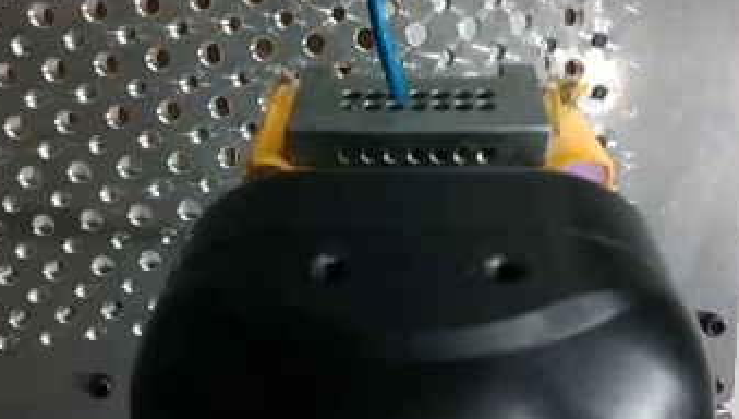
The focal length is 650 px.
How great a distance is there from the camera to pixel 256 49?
0.263 m

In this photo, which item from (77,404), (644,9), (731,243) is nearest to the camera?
(644,9)

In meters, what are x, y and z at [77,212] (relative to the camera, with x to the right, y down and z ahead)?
(-0.122, 0.001, 0.279)

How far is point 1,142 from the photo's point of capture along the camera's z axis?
0.891 feet

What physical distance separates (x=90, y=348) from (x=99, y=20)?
139 millimetres

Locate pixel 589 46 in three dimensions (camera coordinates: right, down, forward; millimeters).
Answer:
(88, -65, 260)

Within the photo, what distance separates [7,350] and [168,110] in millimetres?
130

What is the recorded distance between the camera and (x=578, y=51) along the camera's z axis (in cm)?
26.1

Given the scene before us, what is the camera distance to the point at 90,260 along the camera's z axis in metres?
0.283

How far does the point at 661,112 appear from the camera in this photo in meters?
0.266

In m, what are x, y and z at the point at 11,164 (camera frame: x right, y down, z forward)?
(-0.146, -0.018, 0.274)

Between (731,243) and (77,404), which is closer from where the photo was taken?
(731,243)

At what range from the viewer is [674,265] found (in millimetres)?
281

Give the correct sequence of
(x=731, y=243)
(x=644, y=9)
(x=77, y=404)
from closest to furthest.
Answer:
(x=644, y=9)
(x=731, y=243)
(x=77, y=404)

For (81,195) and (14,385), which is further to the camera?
(14,385)

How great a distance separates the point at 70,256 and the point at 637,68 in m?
0.248

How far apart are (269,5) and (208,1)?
0.97 inches

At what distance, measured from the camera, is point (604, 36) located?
0.260 m

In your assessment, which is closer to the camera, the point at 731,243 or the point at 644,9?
the point at 644,9

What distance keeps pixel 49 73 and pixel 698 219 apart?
27.5cm

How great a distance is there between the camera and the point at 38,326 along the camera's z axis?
0.952 ft

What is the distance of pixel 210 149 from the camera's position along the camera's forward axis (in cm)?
27.1

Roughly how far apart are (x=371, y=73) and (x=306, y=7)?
3.5 cm
